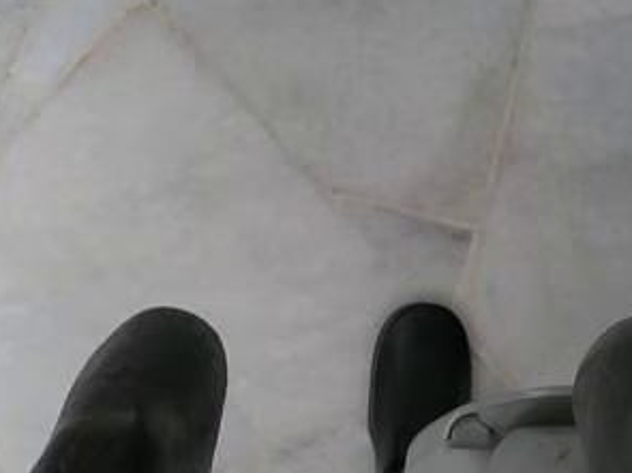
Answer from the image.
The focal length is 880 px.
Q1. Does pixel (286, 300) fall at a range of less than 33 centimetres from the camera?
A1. No.

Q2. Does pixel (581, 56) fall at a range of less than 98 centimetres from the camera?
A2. Yes.

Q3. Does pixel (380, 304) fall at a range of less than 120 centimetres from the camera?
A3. Yes.

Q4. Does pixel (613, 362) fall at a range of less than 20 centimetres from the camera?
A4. Yes.

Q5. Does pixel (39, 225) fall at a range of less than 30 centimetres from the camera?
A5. No.

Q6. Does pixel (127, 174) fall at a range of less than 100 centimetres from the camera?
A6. Yes.

